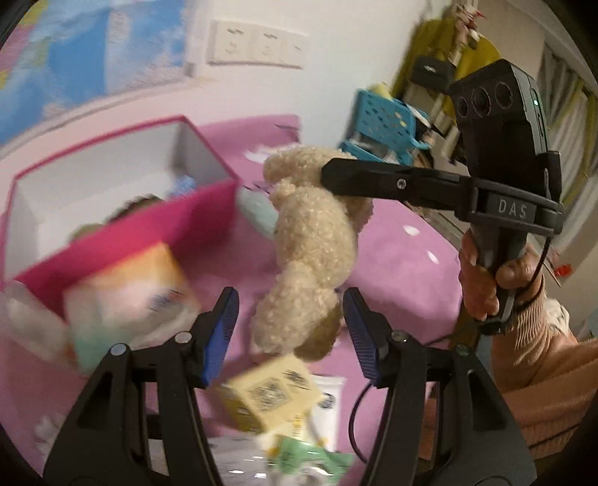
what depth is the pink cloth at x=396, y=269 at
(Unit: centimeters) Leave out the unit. 31.8
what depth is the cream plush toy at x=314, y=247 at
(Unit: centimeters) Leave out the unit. 9.0
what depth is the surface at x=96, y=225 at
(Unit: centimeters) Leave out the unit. 17.8
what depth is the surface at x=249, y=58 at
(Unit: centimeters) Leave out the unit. 33.7
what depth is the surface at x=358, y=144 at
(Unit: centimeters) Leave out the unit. 80.6
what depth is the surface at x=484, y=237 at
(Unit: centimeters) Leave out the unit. 11.4
